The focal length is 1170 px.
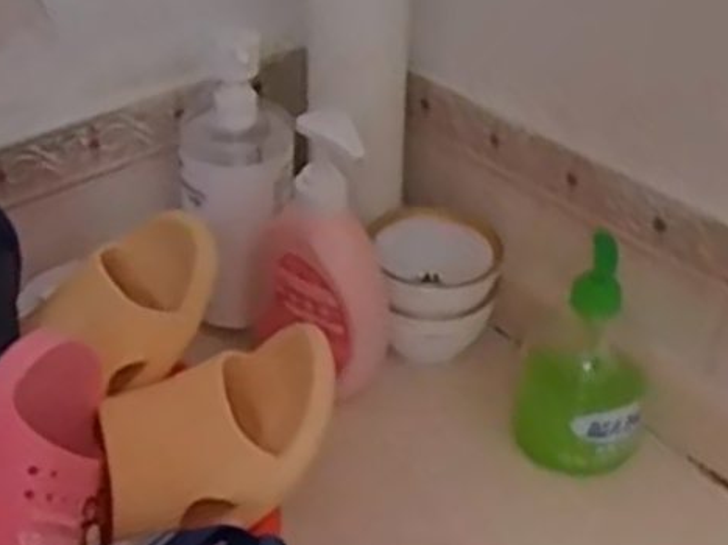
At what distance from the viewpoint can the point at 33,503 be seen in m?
0.54

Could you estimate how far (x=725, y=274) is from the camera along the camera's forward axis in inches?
28.74

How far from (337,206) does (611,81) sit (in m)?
0.21

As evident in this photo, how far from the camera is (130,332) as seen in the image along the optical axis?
0.63 m

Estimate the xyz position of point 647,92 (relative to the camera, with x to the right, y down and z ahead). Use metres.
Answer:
(0.191, -0.122, 0.794)

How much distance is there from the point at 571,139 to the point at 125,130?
321 millimetres

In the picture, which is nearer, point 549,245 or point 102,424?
point 102,424

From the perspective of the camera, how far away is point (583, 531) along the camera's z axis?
0.75m

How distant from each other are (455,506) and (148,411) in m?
0.25

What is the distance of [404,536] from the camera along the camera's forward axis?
75.7cm

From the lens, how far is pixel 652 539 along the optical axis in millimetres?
741

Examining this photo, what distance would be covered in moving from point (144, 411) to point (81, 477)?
5.5 centimetres

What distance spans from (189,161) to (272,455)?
29.4 centimetres

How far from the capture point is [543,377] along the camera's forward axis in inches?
30.48

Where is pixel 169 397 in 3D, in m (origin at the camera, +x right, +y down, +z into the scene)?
(-0.105, 0.067, 0.627)

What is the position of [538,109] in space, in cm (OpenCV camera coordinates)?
(12.5, -11.8, 84.5)

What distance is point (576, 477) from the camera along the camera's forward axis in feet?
2.53

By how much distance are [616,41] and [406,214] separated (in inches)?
7.78

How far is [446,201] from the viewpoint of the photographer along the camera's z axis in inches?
35.43

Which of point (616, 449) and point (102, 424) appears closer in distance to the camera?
point (102, 424)
